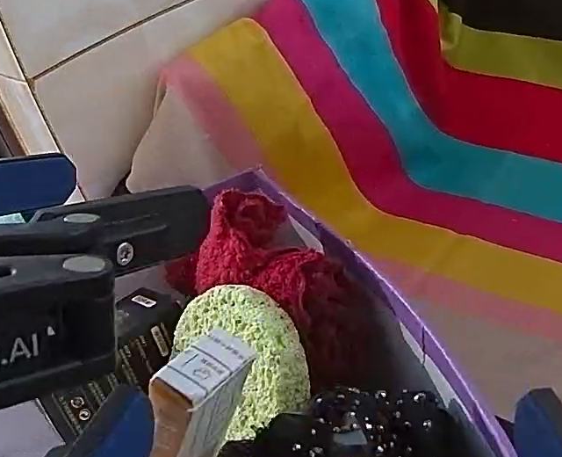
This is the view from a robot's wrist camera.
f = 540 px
Question: the depth at point <435, 209> (cm)?
Answer: around 41.8 cm

Question: Taking depth into account, what's the distance between point <199, 159> and point <503, 280> (cm)?
Answer: around 21.7 cm

Question: Between point <540, 403> and point <199, 159>, which is at greater depth?
Answer: point <199, 159>

Question: For this image, determine the depth of point <9, 440>. (in cm)
Answer: around 33.1 cm

Question: Tell which is farther away: point <548, 152> or point <310, 47>.
Answer: point <548, 152>

